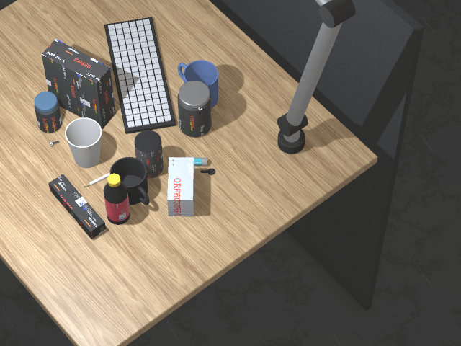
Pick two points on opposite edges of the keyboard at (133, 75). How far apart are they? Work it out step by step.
Actual size ≈ 12.8 cm
Edges: (115, 79), (163, 70)
Size in pixels = sqrt((163 - 115)^2 + (79 - 70)^2) = 49 px
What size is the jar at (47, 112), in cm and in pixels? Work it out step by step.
Actual size ≈ 11.0 cm
Edges: (43, 91), (51, 132)
Size in pixels = sqrt((51 - 43)^2 + (132 - 91)^2) = 42 px
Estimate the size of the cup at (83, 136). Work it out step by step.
Actual size ≈ 12.6 cm
Edges: (83, 117), (83, 167)
Size in pixels = 167 - 117 = 50 px
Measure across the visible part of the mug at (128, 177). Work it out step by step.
Actual size ≈ 11.8 cm
Edges: (126, 157), (131, 205)
Size in pixels = sqrt((131 - 126)^2 + (205 - 157)^2) = 48 px
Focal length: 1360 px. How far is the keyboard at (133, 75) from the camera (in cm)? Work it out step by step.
Distance from the camera = focal length * actual size / size in pixels = 1360 * 12.8 / 49 = 355.3 cm
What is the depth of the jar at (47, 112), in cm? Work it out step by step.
Distance from the camera = focal length * actual size / size in pixels = 1360 * 11.0 / 42 = 356.2 cm
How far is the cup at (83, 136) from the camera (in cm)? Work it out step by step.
Distance from the camera = focal length * actual size / size in pixels = 1360 * 12.6 / 50 = 342.7 cm
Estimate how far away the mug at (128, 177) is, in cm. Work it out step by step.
Distance from the camera = focal length * actual size / size in pixels = 1360 * 11.8 / 48 = 334.3 cm
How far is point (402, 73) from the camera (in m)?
3.205
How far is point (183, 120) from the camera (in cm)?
339.9
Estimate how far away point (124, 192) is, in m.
3.213
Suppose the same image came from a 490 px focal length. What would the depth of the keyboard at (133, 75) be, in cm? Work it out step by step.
Distance from the camera = focal length * actual size / size in pixels = 490 * 12.8 / 49 = 128.0 cm
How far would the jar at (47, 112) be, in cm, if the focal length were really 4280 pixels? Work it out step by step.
Distance from the camera = focal length * actual size / size in pixels = 4280 * 11.0 / 42 = 1121.0 cm
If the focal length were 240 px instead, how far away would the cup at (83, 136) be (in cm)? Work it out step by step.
Distance from the camera = focal length * actual size / size in pixels = 240 * 12.6 / 50 = 60.5 cm
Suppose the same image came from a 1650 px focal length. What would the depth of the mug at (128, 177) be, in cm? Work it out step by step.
Distance from the camera = focal length * actual size / size in pixels = 1650 * 11.8 / 48 = 405.6 cm
